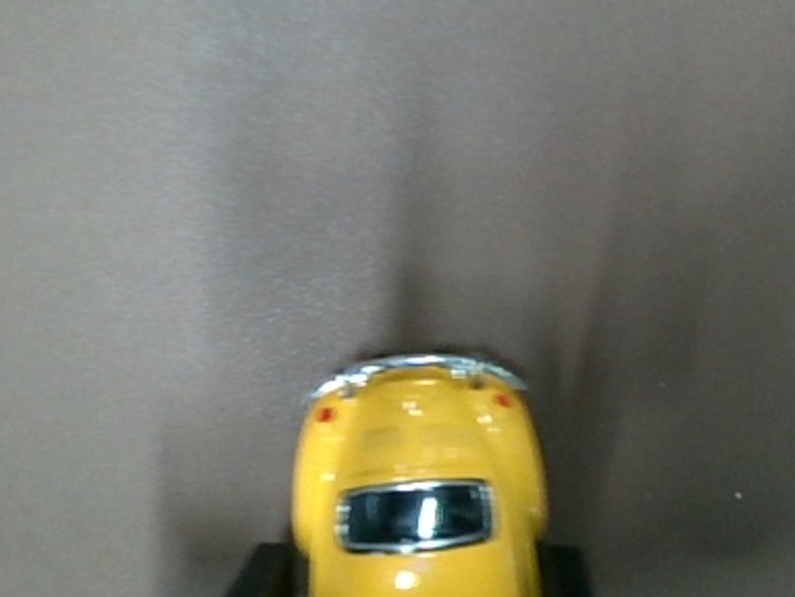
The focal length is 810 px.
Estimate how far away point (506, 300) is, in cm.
16.1
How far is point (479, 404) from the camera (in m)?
0.143
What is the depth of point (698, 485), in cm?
16.7
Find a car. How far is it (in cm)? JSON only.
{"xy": [421, 494], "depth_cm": 13.3}
